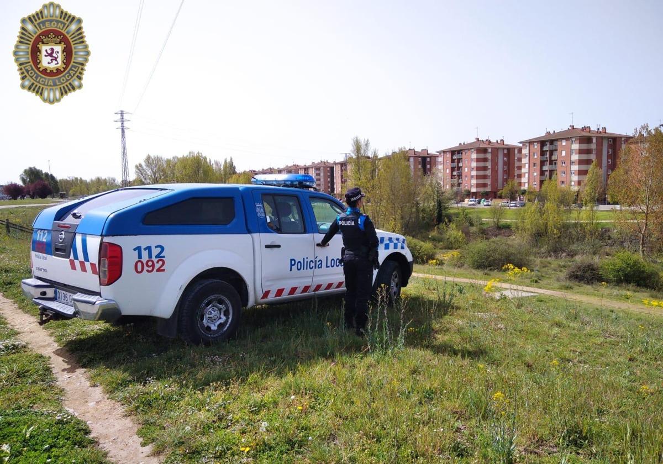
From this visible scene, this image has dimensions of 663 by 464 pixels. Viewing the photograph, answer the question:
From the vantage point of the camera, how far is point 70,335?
589 centimetres

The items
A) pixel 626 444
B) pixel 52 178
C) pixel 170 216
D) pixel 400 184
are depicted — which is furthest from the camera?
pixel 52 178

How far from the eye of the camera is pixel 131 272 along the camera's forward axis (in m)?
4.68

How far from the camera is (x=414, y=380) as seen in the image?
167 inches

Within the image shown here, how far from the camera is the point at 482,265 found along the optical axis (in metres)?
32.3

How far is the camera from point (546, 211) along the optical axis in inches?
1885

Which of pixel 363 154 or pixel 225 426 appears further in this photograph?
pixel 363 154

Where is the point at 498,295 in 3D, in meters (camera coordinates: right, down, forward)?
(4.27, 1.63, 11.90)

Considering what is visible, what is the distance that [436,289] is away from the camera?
9.83 m

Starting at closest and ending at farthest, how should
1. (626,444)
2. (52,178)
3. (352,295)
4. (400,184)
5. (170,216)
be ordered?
(626,444) → (170,216) → (352,295) → (400,184) → (52,178)

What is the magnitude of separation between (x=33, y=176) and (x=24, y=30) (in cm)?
8305

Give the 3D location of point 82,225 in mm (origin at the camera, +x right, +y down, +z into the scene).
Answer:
(-2624, -73, 4895)

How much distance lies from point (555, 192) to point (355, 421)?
5285 centimetres

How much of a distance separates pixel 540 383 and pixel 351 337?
2.13 m

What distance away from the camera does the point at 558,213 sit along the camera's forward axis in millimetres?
47625

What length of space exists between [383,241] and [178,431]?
4665mm

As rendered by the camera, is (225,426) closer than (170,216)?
Yes

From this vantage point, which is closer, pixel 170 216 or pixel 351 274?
pixel 170 216

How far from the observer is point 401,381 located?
4.20 metres

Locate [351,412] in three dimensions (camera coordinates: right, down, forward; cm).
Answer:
(16, 140, 360)

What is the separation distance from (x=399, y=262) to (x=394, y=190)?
42528mm

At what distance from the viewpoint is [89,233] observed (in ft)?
15.6

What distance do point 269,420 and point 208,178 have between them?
192ft
